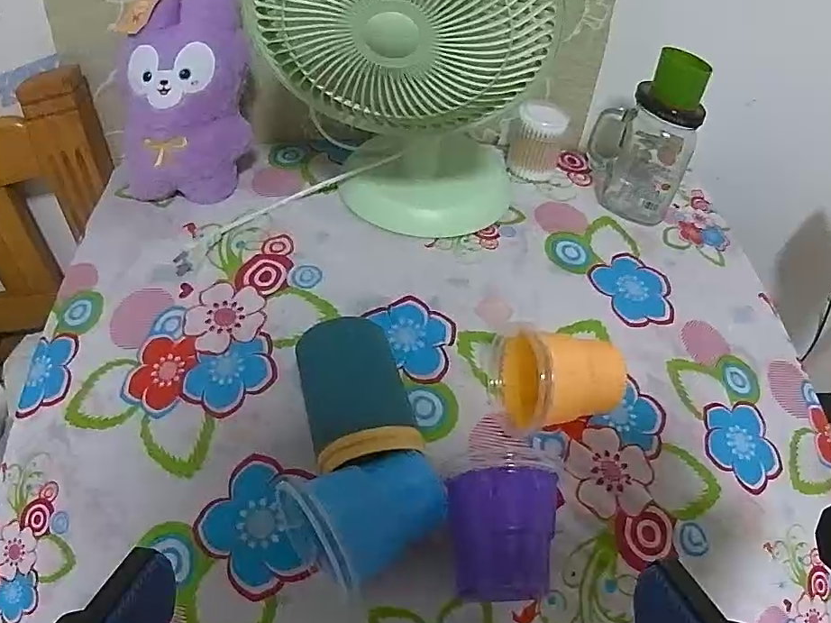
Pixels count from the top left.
Prompt: Looking at the picture, what's the actual width of the purple cup at pixel (497, 508)?
Response: 5.8 cm.

Prompt: Hey, how wide's the orange cup at pixel (548, 378)?
Response: 5.8 cm.

Prompt: need width of the blue cup at pixel (352, 520)
Response: 6.2 cm.

Prompt: what is distance of the orange cup at pixel (548, 378) to the camera
Response: 33.6 cm.

